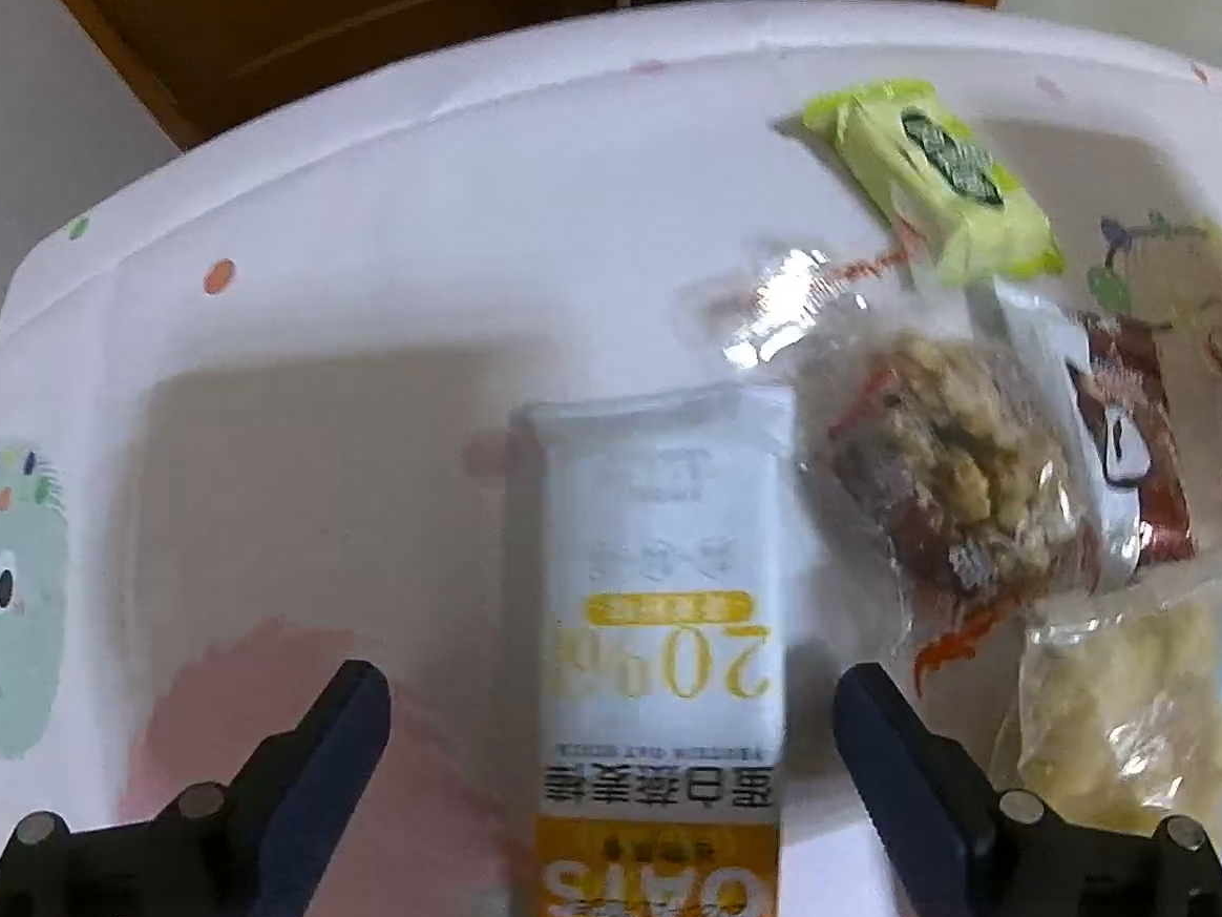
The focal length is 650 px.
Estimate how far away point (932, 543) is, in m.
0.104
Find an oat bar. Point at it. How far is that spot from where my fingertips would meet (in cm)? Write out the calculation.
Where the fingertips would meet: pixel (600, 667), depth ≈ 13.1 cm
Oat bar: pixel (659, 690), depth ≈ 10.5 cm
Forward = object depth − fingertip depth = 10.5 − 13.1 = -2.6 cm
Right of the fingertips ≈ 1.0 cm
Down from the fingertips ≈ -0.3 cm
Straight-line distance = √(forward² + right² + down²) = √((-2.6)² + 1.0² + (-0.3)²) = 2.8 cm
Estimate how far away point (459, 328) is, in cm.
14.7
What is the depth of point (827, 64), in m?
0.161
